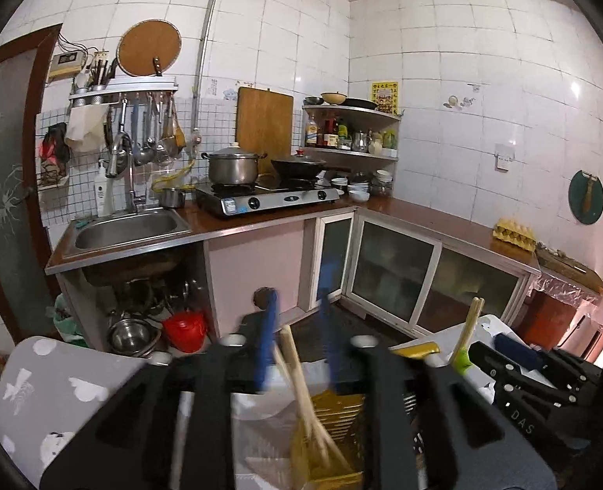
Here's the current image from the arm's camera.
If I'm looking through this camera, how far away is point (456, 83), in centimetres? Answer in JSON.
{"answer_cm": 115}
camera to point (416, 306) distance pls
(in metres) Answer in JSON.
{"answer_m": 1.24}
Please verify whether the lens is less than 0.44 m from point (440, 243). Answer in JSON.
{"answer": false}
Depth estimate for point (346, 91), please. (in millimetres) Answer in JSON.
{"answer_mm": 1827}
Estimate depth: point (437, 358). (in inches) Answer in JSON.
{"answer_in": 3}
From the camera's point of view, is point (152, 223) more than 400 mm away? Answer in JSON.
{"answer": true}
